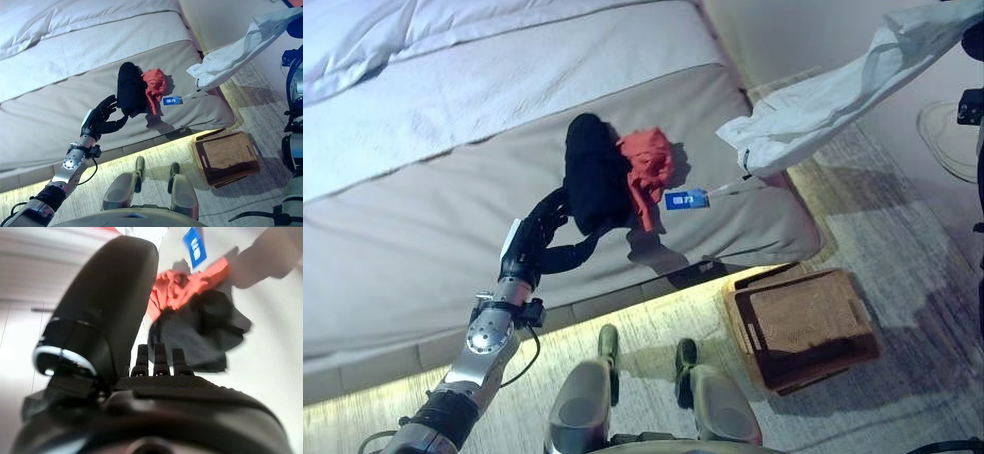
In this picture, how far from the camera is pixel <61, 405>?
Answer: 54 mm
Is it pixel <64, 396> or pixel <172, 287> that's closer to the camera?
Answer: pixel <64, 396>
